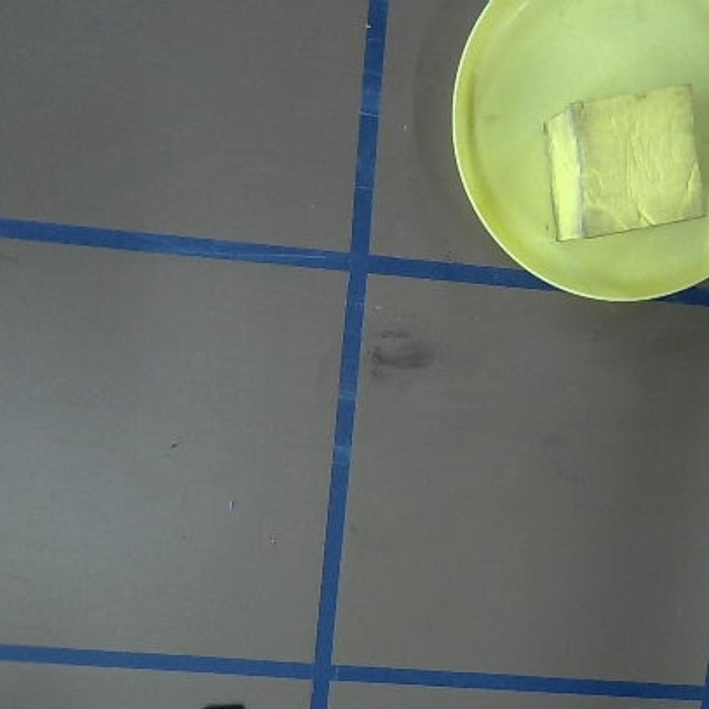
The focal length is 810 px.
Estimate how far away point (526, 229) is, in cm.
43.0
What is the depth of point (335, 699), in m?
0.477
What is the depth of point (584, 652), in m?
0.483
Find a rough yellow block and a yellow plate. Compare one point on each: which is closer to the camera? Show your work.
Rough yellow block: at (622, 152), depth ≈ 37.3 cm
Yellow plate: at (537, 56), depth ≈ 41.8 cm
Compare the depths: 37.3 < 41.8
Closer to the camera: rough yellow block
